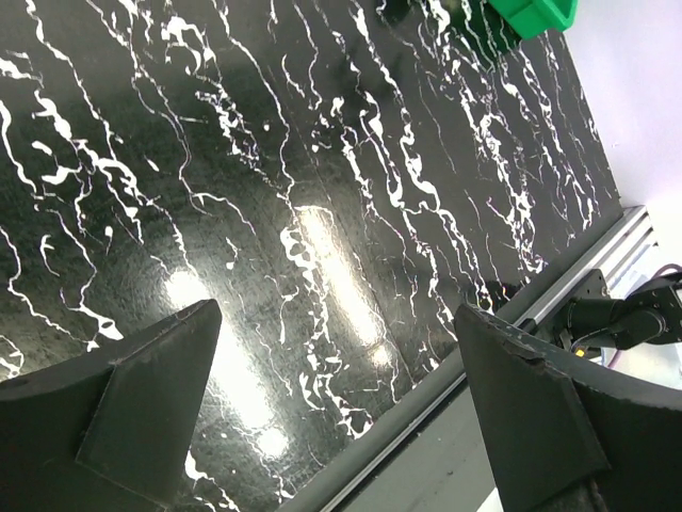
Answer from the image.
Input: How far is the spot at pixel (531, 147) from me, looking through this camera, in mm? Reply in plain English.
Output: The camera is separated from the spot at pixel (531, 147) by 564 millimeters.
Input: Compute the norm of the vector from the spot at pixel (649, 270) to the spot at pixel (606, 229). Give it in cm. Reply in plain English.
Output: A straight line from the spot at pixel (649, 270) to the spot at pixel (606, 229) would be 13.3 centimeters long.
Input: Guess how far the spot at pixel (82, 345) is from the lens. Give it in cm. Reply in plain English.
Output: The distance from the camera to the spot at pixel (82, 345) is 28.0 centimeters.
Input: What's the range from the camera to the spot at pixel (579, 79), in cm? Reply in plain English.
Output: The spot at pixel (579, 79) is at a depth of 64.7 centimeters.
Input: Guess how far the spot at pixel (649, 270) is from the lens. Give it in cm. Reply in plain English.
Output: In camera coordinates, the spot at pixel (649, 270) has a depth of 70.9 centimeters.
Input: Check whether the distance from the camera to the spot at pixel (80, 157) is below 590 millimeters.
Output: yes
